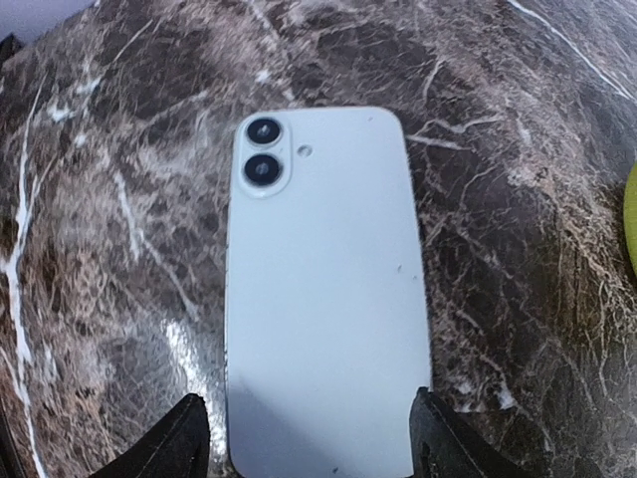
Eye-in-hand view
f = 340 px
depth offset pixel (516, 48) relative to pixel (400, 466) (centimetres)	6.2
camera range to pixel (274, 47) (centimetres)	16.1
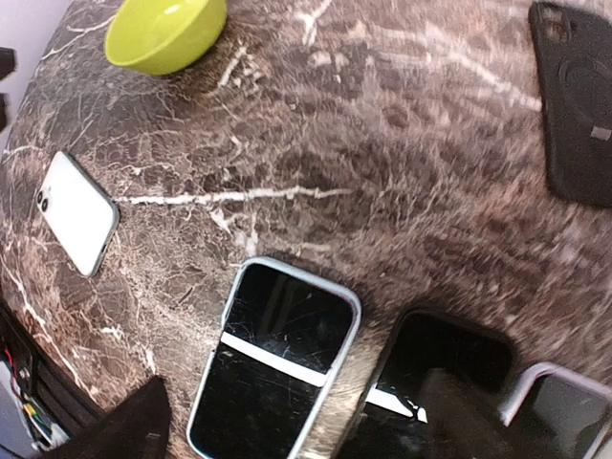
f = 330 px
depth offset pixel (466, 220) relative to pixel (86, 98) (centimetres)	-12.5
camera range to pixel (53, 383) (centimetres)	26.2
